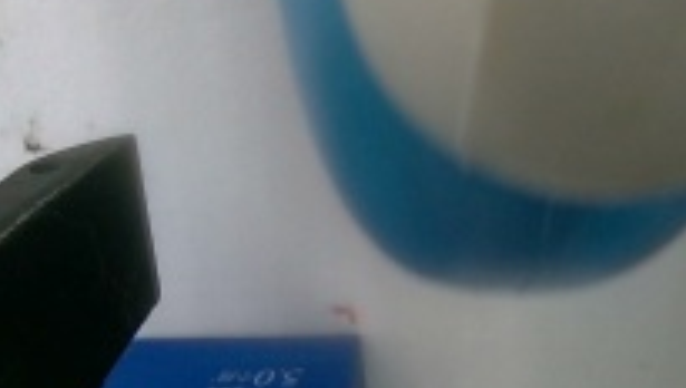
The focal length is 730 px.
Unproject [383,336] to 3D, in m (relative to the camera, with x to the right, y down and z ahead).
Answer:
(0.018, 0.058, 0.304)

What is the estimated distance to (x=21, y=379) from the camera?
7.5cm

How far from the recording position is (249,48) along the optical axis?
266mm

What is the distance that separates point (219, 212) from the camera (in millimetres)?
293

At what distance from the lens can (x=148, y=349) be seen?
0.311m

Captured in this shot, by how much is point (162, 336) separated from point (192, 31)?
129mm

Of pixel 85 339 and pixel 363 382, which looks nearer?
pixel 85 339

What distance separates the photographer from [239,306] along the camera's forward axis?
307mm

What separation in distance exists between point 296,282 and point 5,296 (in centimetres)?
22.9

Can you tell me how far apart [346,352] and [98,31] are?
0.152 meters

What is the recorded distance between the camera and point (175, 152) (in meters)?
0.285

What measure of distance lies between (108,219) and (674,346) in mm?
263

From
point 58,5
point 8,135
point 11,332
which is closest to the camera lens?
point 11,332

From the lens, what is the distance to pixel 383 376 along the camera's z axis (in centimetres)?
31.1

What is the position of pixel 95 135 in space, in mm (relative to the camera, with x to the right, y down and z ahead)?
(-92, -23, 287)

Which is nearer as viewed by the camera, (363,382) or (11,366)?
(11,366)

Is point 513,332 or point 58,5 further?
point 513,332

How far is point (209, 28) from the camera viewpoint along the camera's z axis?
26.5cm

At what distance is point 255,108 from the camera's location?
0.899ft

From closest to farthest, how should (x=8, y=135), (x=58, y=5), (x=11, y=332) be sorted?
(x=11, y=332)
(x=58, y=5)
(x=8, y=135)

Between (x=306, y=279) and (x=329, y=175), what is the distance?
0.046 m

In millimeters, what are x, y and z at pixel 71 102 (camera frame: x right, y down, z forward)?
(-100, -35, 283)

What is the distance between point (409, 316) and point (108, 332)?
21.8 centimetres
